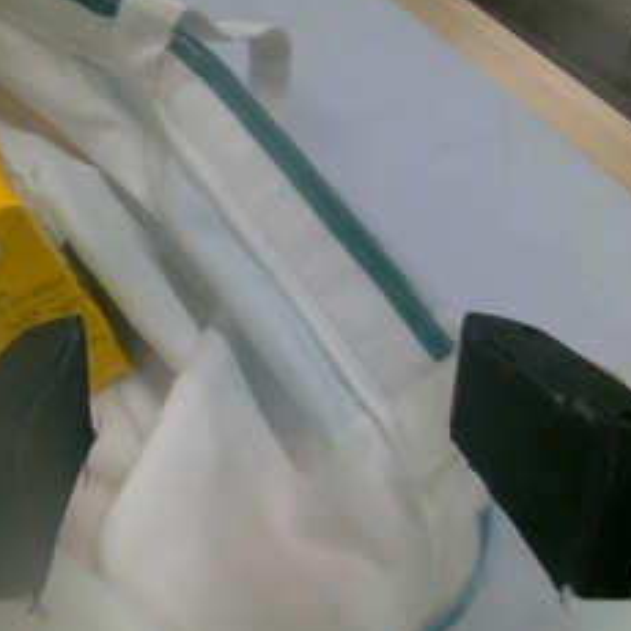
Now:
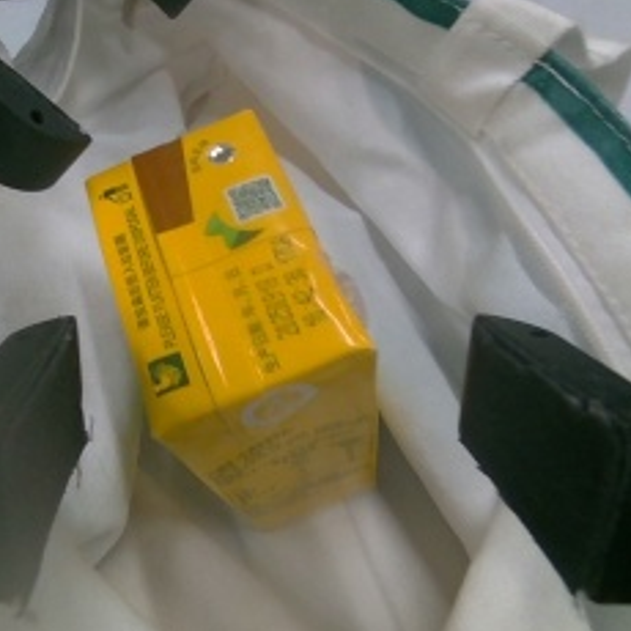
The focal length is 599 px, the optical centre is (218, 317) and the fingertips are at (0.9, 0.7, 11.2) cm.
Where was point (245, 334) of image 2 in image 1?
out of view
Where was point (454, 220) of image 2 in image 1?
[152, 157]
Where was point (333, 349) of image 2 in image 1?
out of view
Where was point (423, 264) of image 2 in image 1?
[142, 195]
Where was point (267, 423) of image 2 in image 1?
out of view
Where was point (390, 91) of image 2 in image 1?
[99, 72]
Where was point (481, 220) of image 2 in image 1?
[163, 151]
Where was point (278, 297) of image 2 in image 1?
out of view
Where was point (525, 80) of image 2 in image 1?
[169, 49]
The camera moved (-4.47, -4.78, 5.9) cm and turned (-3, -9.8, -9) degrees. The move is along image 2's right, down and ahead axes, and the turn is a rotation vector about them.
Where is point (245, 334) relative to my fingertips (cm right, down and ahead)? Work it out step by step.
Same point in image 1: out of view, so can't triangulate
Depth by eye ≈ 10.4 cm
Right of the camera = (x - centre x) · depth / focal length = (245 - 218) · 10.4 / 599 = 0.5 cm
Down from the camera = (y - centre y) · depth / focal length = (334 - 317) · 10.4 / 599 = 0.3 cm
From the fingertips = (right, down, depth) - fingertips = (0.5, 0.3, 10.4) - (0.9, 0.7, 11.2) = (-0.4, -0.4, -0.8) cm
Would the fingertips close on that exact spot? yes
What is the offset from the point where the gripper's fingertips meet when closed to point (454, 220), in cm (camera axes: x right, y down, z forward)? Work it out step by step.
Same point in image 1: (152, 157)
Lens distortion: small
Corrected for the turn = (152, 157) rotated by (3, 9.8, 9) degrees = (283, 123)
Shift in x = 283 - 454 = -171 px
Pixels from centre = 283 - 218 = 65 px
Depth = (focal length · move right - pixels from centre · move ahead) / shift = (599 · (-4.47) - 65 · 5.9) / (-171) = (-2677.53 - 383.5) / (-171) = -3061.03 / (-171) = 17.9 cm
Right of the camera = (x - centre x) · depth / focal length = (454 - 218) · 17.9 / 599 = 7.1 cm
Down from the camera = (y - centre y) · depth / focal length = (220 - 317) · 17.9 / 599 = -2.9 cm
From the fingertips = (right, down, depth) - fingertips = (7.1, -2.9, 17.9) - (0.9, 0.7, 11.2) = (6.2, -3.6, 6.7) cm
Would the fingertips close on that exact spot? no
